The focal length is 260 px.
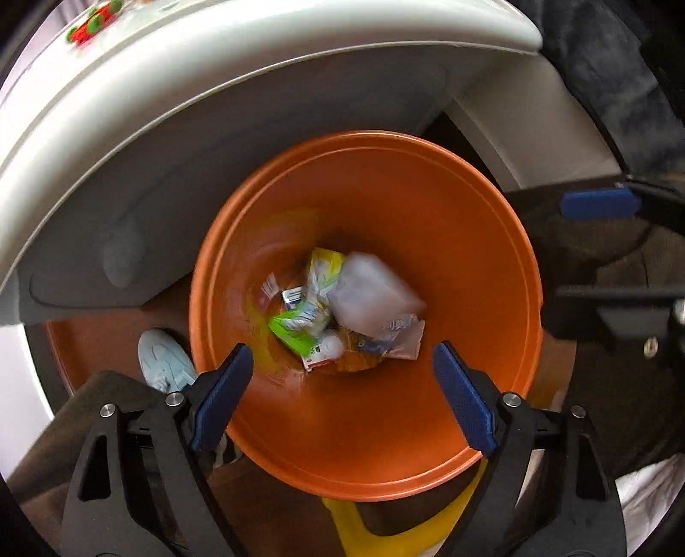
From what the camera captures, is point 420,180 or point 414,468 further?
point 420,180

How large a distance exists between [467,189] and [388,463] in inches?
8.25

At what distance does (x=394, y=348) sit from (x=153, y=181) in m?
0.288

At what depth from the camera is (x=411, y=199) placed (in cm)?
21.8

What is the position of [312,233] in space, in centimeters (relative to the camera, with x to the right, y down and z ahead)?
(-3.4, -4.9, 28.2)

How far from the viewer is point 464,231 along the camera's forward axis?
20.9 cm

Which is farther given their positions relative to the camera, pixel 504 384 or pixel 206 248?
pixel 504 384

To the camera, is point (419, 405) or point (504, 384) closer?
point (504, 384)

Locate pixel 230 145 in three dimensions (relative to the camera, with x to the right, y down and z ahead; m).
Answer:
(-0.064, -0.075, 0.124)

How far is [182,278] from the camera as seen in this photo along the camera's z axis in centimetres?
37.1

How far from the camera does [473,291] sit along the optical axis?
0.770ft

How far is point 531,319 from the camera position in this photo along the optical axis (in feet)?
0.526

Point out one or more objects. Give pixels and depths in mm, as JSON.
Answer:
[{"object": "green wrapper", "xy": [300, 325], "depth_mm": 321}, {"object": "pale box", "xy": [372, 295], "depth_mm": 300}, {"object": "white cap", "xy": [332, 345], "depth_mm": 334}, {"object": "orange bin", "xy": [428, 206], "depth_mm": 216}]

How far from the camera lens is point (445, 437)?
0.169m

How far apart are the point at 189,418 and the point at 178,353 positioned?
334 mm

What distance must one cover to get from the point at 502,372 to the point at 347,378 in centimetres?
20.5

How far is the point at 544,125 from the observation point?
231 mm

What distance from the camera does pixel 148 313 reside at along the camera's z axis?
363mm
